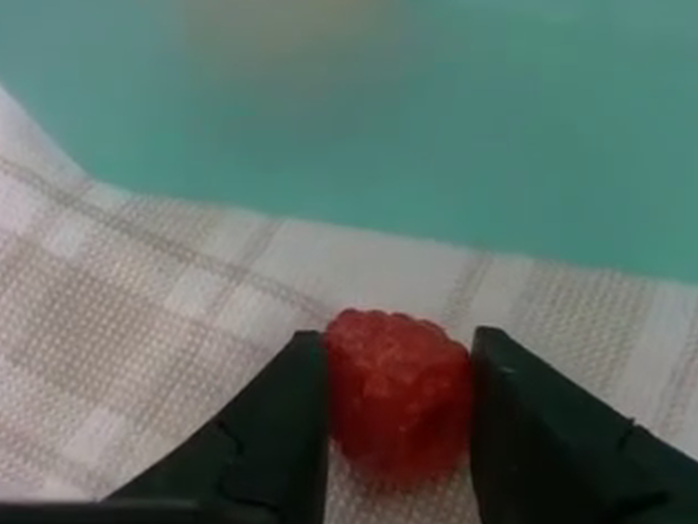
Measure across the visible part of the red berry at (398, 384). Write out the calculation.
True size: about 2.5 cm
Opposite edges: (398, 313), (398, 491)
Size in pixels = 491 - 313 = 178 px
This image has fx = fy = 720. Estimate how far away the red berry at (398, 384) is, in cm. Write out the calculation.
Depth = focal length * true size / size in pixels = 720 * 2.5 / 178 = 10.1 cm
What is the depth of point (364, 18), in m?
0.079
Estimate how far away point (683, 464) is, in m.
0.065
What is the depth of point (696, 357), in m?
0.110
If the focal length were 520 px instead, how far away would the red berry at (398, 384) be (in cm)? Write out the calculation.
Depth = focal length * true size / size in pixels = 520 * 2.5 / 178 = 7.3 cm
